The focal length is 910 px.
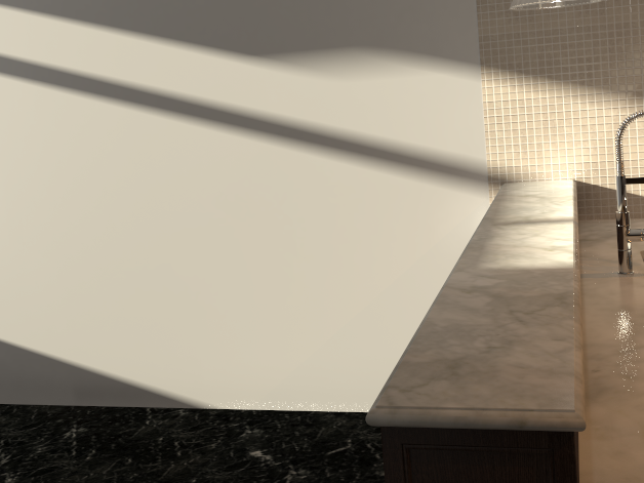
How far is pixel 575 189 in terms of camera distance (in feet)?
12.4

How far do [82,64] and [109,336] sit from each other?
144 centimetres

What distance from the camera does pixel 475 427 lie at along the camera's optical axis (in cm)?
139

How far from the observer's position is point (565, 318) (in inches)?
72.5

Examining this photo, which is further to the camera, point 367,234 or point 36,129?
point 36,129

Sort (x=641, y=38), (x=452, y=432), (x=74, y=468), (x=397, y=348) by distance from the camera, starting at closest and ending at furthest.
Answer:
(x=452, y=432) → (x=641, y=38) → (x=74, y=468) → (x=397, y=348)

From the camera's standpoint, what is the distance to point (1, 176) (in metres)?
4.82

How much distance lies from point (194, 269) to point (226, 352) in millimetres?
452

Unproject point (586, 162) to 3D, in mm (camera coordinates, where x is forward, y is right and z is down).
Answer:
(4013, 1170, -351)

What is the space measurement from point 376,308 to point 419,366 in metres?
2.79

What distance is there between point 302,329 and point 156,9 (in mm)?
1746

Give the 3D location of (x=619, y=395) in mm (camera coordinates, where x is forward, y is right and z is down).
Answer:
(1918, 616, 316)

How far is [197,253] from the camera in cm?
460

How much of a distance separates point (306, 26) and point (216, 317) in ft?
5.02

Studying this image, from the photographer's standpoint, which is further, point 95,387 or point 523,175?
point 95,387

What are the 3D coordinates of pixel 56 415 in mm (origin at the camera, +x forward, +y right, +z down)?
(4816, -1389, 909)

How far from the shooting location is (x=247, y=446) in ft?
13.8

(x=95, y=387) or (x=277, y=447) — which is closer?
(x=277, y=447)

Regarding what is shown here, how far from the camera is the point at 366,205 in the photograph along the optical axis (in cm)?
432

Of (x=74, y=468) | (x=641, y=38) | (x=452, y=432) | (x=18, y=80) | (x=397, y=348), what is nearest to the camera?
(x=452, y=432)

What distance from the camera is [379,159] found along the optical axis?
426 centimetres

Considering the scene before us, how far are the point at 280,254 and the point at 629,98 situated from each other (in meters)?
1.78

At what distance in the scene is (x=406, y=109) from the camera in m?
4.18
